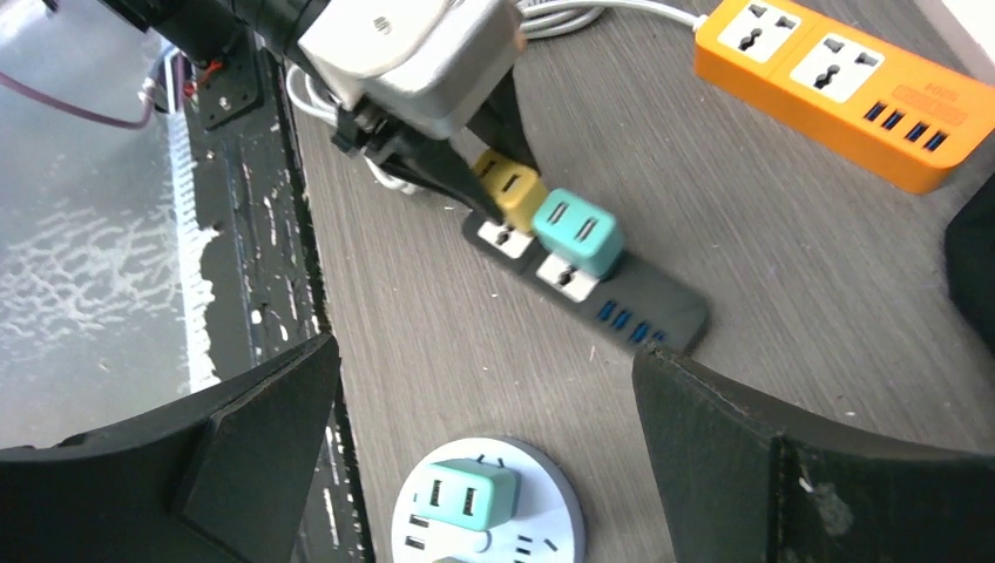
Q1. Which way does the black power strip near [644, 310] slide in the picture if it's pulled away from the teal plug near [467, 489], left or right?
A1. right

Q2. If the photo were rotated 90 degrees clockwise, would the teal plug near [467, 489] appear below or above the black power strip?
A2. above

